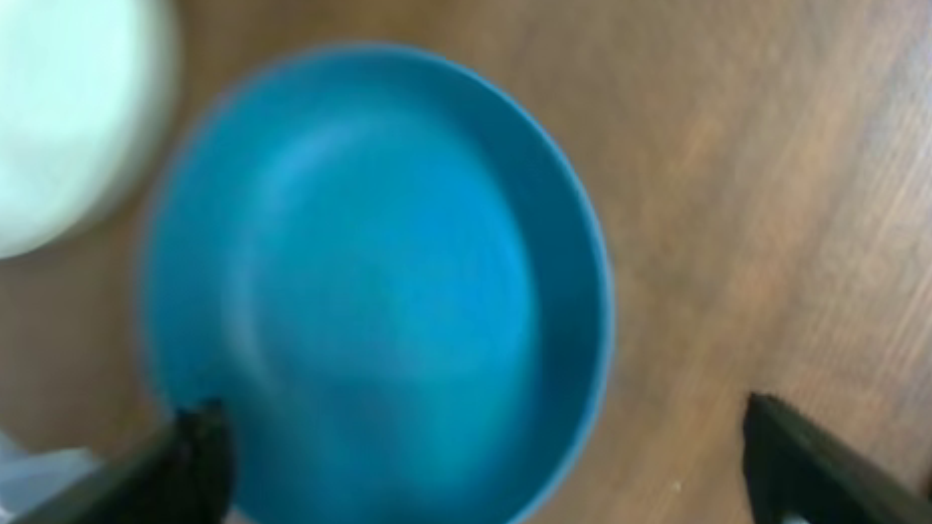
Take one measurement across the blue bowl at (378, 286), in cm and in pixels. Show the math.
True span ≈ 19.4 cm
Edges: (143, 300), (611, 300)
Span in pixels = 611 − 143 = 468 px
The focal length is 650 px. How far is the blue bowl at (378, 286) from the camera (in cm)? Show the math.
Depth = focal length × true span ÷ span in pixels = 650 × 19.4 ÷ 468 = 26.9 cm
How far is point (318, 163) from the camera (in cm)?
29.6
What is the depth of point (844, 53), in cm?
24.8
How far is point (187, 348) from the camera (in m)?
0.28
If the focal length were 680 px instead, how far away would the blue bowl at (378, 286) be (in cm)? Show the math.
Depth = focal length × true span ÷ span in pixels = 680 × 19.4 ÷ 468 = 28.2 cm
